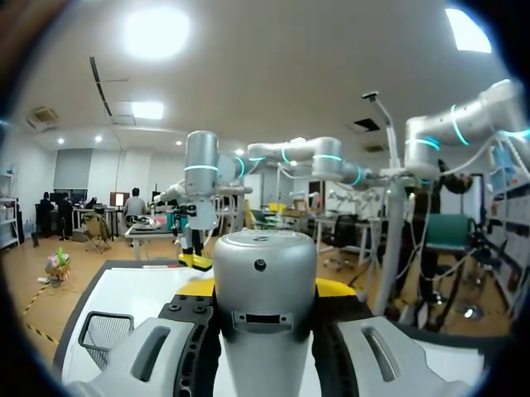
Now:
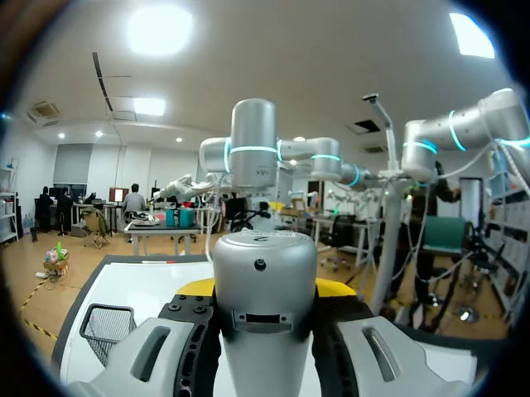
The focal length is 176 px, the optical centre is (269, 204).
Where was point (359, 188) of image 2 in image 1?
[361, 187]
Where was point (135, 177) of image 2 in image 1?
[135, 181]
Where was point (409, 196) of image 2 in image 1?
[412, 194]
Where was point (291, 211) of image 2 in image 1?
[292, 212]
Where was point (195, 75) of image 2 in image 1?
[193, 78]
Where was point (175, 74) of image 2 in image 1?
[174, 78]
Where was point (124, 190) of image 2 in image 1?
[125, 194]
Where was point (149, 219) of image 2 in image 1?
[150, 223]
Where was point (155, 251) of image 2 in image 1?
[156, 254]
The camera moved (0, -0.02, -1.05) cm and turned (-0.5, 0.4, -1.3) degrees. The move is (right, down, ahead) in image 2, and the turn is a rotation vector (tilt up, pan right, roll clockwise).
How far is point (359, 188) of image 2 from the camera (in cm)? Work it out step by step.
Match in image 1: (361, 187)
Lens distortion: too large to triangulate
Depth ≈ 88.9 cm
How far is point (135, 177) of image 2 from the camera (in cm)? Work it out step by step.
Match in image 1: (135, 181)
Lens distortion: too large to triangulate
Depth ≈ 362.4 cm
